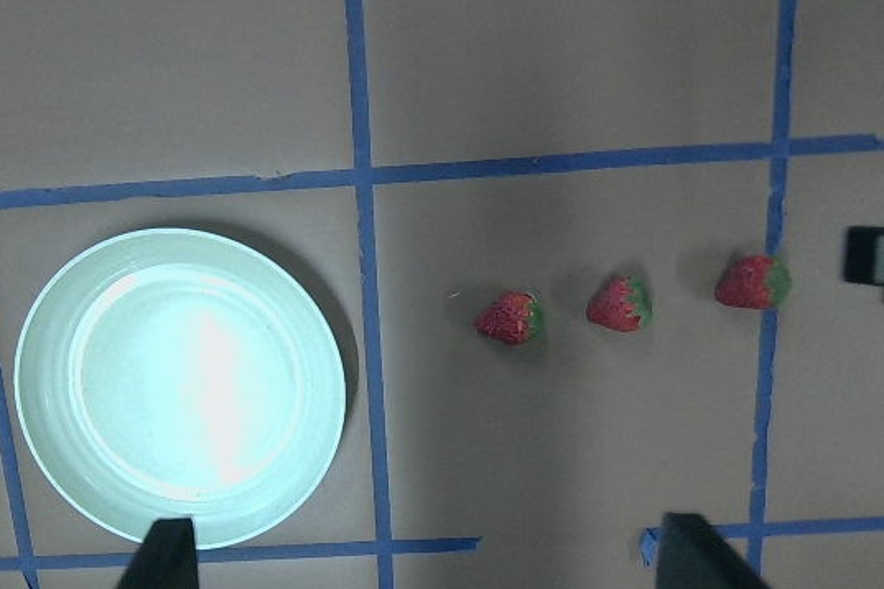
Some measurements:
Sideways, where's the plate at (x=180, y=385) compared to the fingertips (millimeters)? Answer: left 135mm
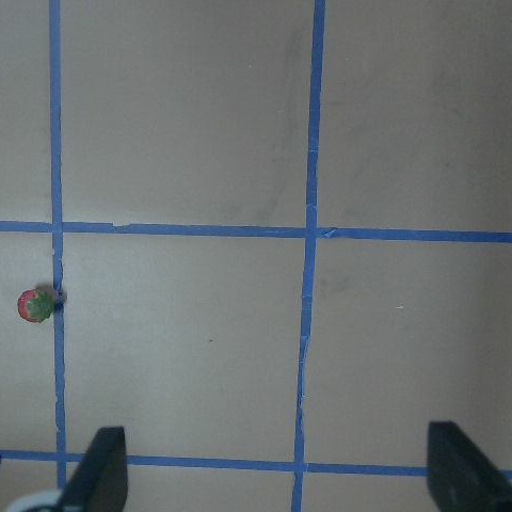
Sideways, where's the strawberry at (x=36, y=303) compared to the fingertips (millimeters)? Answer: left 199mm
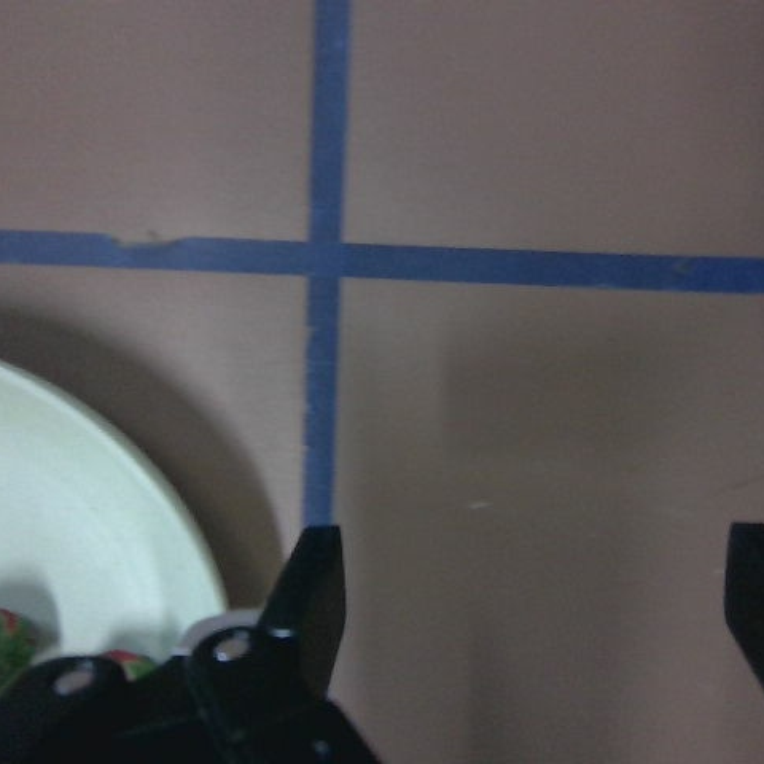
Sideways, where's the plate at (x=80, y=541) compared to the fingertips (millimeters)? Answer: left 136mm
